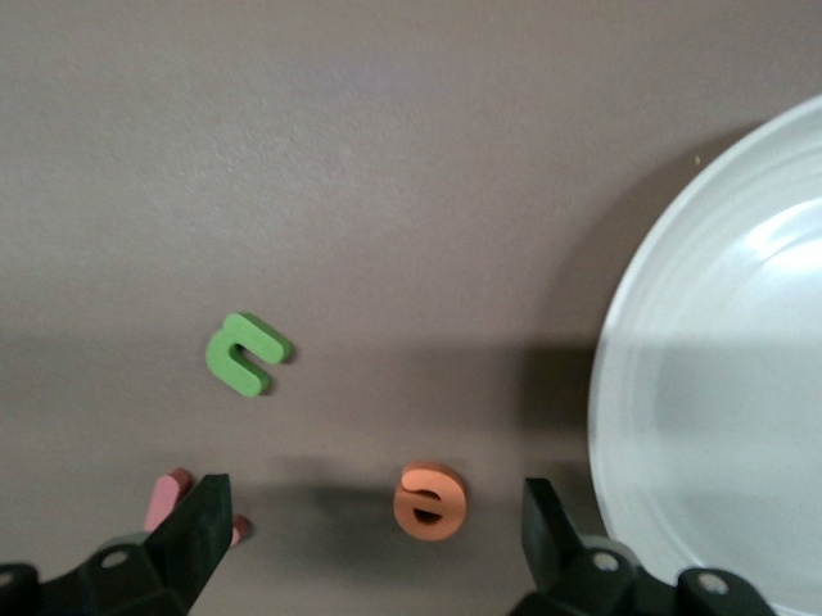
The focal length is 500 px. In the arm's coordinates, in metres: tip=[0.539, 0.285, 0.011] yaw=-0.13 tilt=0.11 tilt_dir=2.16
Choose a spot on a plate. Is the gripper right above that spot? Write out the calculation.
Plate: pixel (707, 385)
Going straight down, the gripper lands at: (387, 473)
Error right in the picture: about 0.109 m
Error up in the picture: about 0.033 m
Picture right, in the arm's axes = (cos(yaw), sin(yaw)) = (cos(-0.13), sin(-0.13)) = (0.992, -0.130)
Picture up, in the arm's axes = (-sin(yaw), cos(yaw)) = (0.130, 0.992)
Move = error right * picture right + error up * picture up = 0.109 * (0.992, -0.130) + 0.033 * (0.130, 0.992) = (0.112, 0.019) m
Target = tip + move = (0.539, 0.285) + (0.112, 0.019) = (0.651, 0.304) m
Distance to move = sqrt(0.112^2 + 0.019^2) = 0.114 m
Lined up (within 0.02 m)? 0.114 >= 0.02, so no
